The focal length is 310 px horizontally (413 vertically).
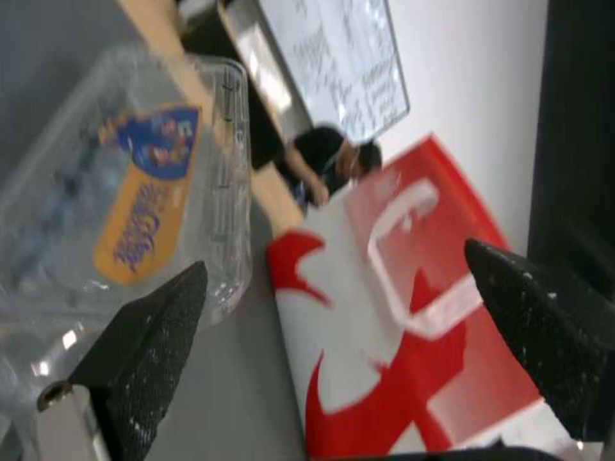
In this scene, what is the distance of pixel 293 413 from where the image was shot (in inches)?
14.87

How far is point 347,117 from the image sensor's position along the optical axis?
287.8 centimetres

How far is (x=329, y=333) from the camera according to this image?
0.388m

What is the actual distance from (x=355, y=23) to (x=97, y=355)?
276.3 centimetres

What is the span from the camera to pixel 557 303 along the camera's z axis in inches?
3.01

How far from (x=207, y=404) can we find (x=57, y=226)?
0.144m

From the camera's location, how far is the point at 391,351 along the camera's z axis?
0.350 m

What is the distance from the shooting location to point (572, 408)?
0.072 metres

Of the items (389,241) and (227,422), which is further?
(389,241)

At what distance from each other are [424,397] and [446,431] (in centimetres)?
3.0

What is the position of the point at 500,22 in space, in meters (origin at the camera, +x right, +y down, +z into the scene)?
(1.619, -1.336, 2.593)

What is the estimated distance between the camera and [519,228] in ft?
11.980

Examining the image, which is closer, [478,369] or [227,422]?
[227,422]

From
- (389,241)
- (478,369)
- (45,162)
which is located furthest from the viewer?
(389,241)

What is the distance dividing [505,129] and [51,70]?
3.612m

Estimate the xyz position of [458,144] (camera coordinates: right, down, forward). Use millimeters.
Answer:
(1501, -665, 3087)

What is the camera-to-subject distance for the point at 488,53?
2702 mm

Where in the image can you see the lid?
(147, 193)
